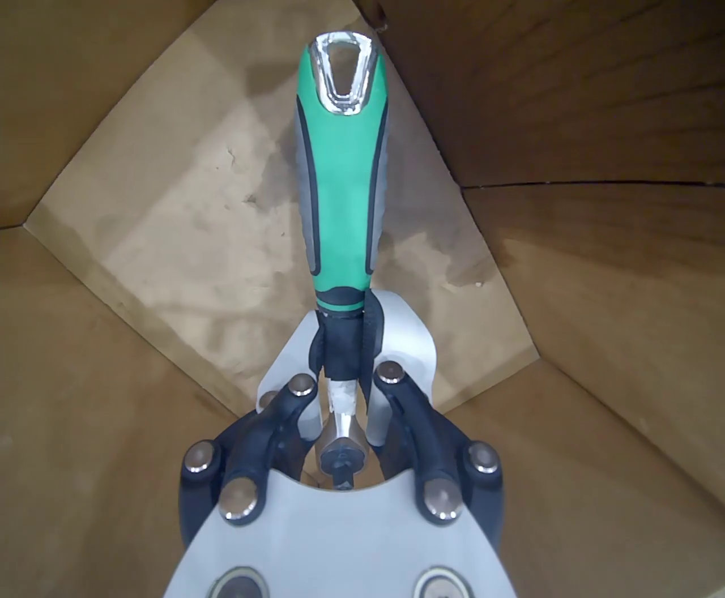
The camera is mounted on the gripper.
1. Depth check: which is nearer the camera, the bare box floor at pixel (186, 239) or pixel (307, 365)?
pixel (307, 365)
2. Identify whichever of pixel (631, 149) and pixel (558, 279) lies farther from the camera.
pixel (558, 279)
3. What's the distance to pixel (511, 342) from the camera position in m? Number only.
0.199
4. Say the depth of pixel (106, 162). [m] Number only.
0.136
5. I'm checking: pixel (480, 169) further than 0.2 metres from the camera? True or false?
false
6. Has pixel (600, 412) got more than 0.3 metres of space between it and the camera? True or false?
false
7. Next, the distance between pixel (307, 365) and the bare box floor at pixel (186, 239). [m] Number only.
0.116
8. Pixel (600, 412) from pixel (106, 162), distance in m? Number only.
0.312
